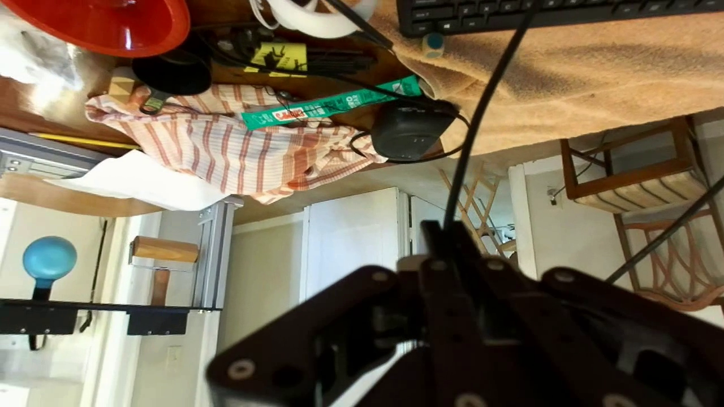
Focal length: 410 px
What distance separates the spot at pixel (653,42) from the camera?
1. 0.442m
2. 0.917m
1
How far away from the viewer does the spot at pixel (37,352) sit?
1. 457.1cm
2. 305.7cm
2
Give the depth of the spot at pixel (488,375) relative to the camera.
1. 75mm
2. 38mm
1
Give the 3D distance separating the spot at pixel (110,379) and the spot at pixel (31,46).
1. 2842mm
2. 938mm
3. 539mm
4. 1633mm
1
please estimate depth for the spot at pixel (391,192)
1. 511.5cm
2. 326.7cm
2
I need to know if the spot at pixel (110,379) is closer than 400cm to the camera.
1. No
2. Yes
2
